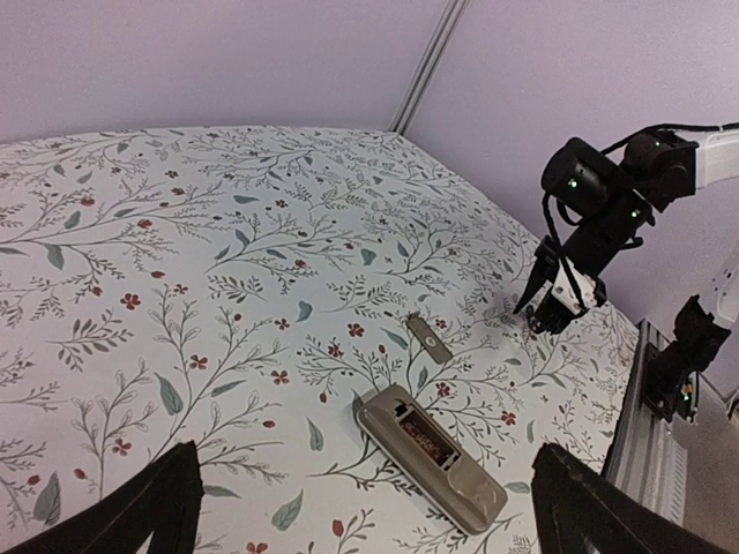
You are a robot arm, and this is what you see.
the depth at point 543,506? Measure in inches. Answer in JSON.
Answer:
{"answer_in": 3.3}
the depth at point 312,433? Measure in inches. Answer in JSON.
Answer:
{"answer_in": 10.2}
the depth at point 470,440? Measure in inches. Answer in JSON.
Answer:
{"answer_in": 12.0}
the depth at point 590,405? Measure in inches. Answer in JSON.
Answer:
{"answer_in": 15.8}
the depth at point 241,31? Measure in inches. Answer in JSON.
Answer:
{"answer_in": 19.8}
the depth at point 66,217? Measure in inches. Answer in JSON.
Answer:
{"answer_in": 12.1}
